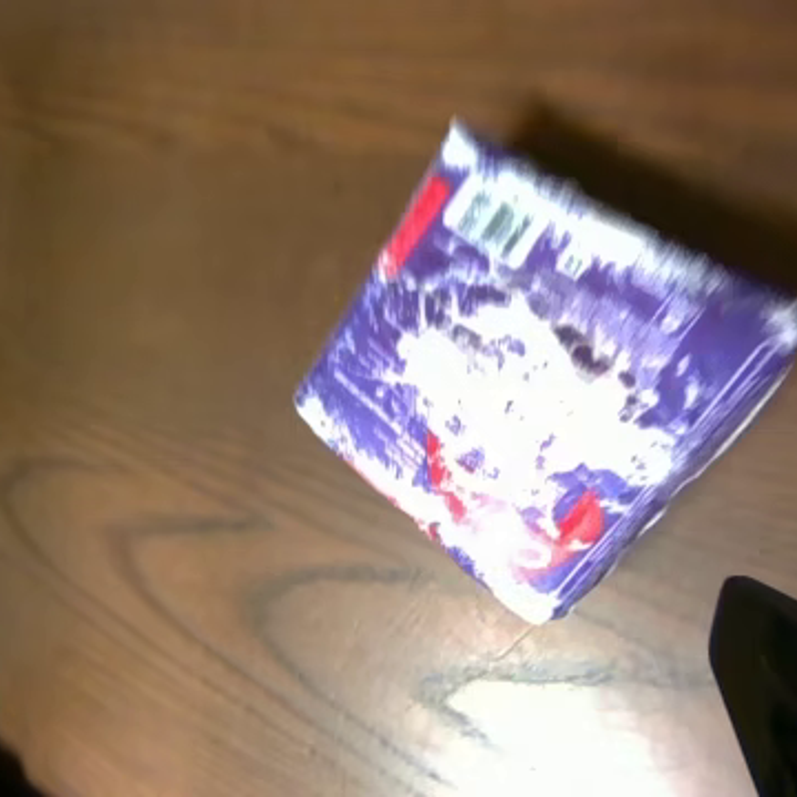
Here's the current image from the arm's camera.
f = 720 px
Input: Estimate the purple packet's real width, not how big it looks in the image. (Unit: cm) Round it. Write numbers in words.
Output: Twelve centimetres
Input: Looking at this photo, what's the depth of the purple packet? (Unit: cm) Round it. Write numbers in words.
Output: Twenty-two centimetres
